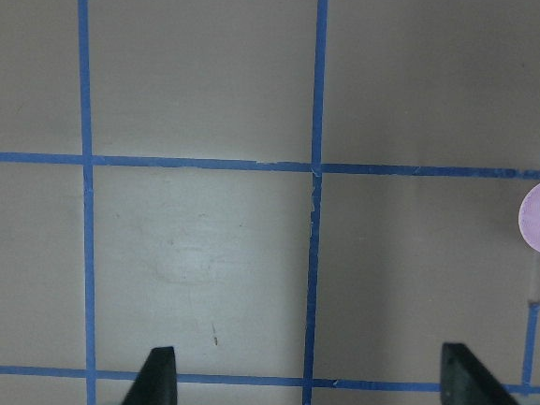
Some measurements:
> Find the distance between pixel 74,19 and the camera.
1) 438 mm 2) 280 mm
1)
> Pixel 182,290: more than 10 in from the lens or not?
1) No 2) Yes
2)
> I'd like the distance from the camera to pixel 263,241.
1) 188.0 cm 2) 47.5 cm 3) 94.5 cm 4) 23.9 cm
2)
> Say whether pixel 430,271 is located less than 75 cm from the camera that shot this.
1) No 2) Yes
2)
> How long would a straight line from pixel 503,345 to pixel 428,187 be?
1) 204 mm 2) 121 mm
1)
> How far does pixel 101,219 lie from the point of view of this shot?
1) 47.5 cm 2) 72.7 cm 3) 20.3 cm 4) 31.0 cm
1)
